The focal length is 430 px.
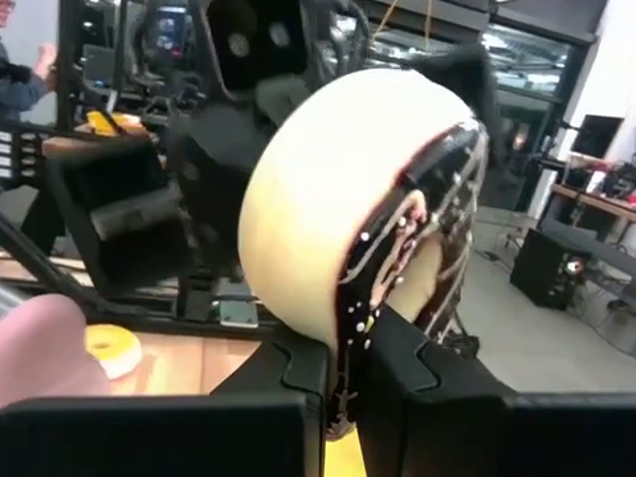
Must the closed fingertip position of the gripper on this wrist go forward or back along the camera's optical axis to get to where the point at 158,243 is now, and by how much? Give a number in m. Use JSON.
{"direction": "forward", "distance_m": 0.067}

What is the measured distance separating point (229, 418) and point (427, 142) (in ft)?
0.191

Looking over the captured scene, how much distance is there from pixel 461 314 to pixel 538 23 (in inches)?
137.18

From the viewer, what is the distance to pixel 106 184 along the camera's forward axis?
17.0 centimetres

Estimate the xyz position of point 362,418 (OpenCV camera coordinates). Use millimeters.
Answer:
(8, 35, 84)

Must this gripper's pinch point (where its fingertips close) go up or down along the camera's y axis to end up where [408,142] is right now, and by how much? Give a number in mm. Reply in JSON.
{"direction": "up", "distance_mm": 34}

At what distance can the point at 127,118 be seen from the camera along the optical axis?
180.9 cm

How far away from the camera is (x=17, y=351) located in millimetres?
130

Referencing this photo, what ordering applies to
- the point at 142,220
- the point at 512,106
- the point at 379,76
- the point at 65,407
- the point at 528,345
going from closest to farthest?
the point at 65,407, the point at 379,76, the point at 142,220, the point at 528,345, the point at 512,106

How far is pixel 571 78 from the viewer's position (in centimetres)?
467.1

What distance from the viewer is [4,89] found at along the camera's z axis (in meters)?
1.486

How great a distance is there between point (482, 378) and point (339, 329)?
2.5 cm

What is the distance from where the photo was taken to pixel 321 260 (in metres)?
0.073

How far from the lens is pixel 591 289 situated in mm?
3357

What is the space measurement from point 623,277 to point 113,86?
3.585 meters

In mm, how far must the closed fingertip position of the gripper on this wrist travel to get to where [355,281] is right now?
38

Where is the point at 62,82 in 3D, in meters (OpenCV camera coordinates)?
(-1.052, -0.641, 1.721)

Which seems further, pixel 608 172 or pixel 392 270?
pixel 608 172

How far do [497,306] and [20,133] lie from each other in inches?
117.80

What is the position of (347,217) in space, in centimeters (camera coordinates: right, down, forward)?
(0.5, -0.3, 7.2)

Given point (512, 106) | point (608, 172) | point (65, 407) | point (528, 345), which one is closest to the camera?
point (65, 407)

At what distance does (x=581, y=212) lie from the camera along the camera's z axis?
358.8 centimetres

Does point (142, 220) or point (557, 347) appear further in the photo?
point (557, 347)

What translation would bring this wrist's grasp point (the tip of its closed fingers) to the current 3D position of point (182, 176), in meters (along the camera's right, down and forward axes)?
(-0.055, -0.039, 0.042)

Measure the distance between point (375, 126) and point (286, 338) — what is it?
4.1cm

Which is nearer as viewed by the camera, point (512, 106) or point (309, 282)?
point (309, 282)

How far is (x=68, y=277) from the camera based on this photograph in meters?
0.527
